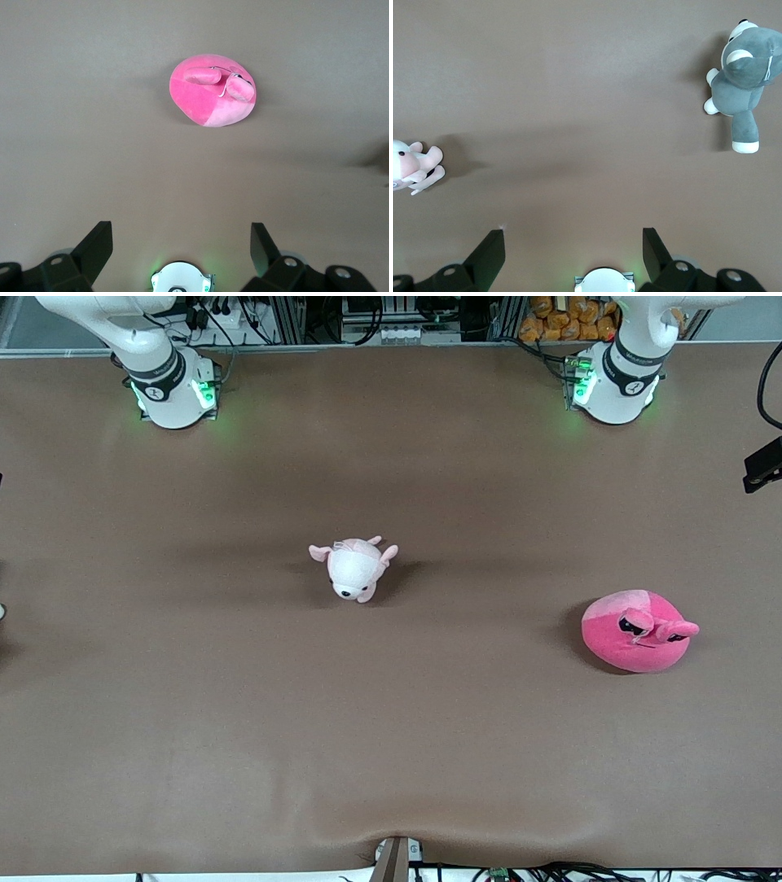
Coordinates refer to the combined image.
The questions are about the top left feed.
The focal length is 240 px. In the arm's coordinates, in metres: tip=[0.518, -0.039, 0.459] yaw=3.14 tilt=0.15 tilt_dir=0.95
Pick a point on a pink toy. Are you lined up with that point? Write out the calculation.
Pink toy: pixel (213, 91)
Spot straight below the gripper: (207, 136)
Error right in the image ≈ 0.018 m
Error up in the image ≈ 0.107 m
Image right, in the arm's axes = (cos(yaw), sin(yaw)) = (cos(3.14), sin(3.14)) = (-1.000, 0.002)
Image up, in the arm's axes = (-sin(yaw), cos(yaw)) = (-0.002, -1.000)
Move = error right × image right + error up × image up = 0.018 × (-1.000, 0.002) + 0.107 × (-0.002, -1.000) = (-0.018, -0.107) m
Goal = tip + move = (0.518, -0.039) + (-0.018, -0.107) = (0.500, -0.146) m
Distance to move = √((-0.018)² + (-0.107)²) = 0.109 m
Lined up (within 0.02 m)? 0.109 ≥ 0.02, so no
